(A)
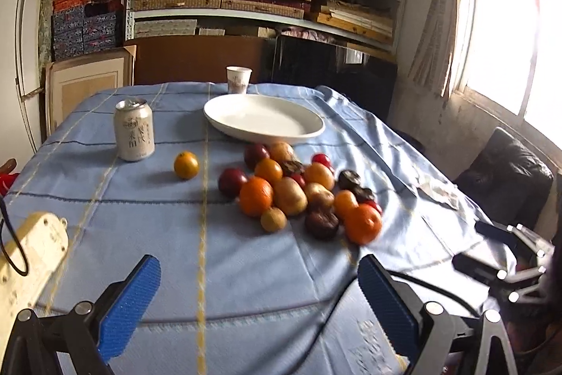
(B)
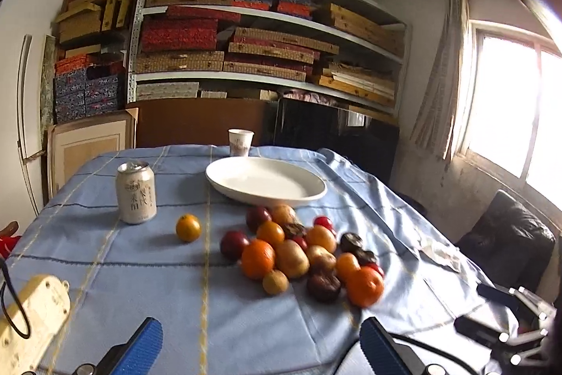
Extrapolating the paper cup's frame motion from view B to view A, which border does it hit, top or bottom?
Top
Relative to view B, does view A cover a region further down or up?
Down
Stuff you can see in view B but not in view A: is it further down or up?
Up
